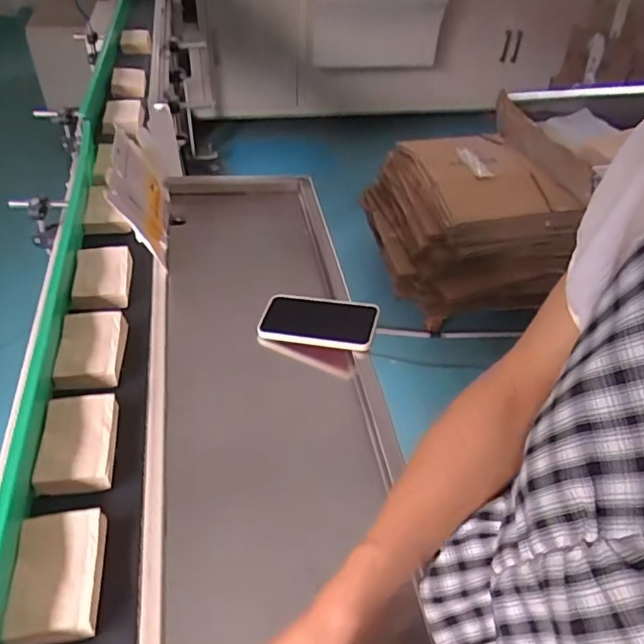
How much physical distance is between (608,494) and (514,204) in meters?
1.71

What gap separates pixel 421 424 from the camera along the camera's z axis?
2.02 meters

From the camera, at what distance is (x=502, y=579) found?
346mm

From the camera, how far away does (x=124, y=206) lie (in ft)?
2.54

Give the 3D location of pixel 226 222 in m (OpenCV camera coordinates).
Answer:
(-0.172, -0.179, 1.006)

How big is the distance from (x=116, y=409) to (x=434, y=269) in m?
1.33

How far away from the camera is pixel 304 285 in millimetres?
1101

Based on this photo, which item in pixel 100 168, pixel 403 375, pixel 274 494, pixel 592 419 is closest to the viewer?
pixel 592 419

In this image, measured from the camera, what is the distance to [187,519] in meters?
1.29

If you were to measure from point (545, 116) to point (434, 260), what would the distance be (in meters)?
0.68

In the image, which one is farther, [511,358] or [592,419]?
[511,358]

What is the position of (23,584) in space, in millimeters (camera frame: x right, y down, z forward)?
(-248, 219, 464)

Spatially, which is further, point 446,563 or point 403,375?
point 403,375

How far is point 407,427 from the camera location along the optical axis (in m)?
2.04

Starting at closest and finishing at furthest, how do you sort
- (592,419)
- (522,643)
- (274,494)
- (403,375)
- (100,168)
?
(592,419)
(522,643)
(100,168)
(274,494)
(403,375)

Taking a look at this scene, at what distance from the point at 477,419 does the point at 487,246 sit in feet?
4.72

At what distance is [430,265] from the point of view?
1.76 meters

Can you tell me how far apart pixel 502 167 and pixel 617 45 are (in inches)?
40.43

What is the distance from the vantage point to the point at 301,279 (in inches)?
42.93

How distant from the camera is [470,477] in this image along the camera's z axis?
0.42 m

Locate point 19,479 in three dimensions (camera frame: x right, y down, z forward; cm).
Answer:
(-28.4, 14.8, 52.3)

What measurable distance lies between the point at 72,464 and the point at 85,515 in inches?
2.36

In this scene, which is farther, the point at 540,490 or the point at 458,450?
the point at 458,450
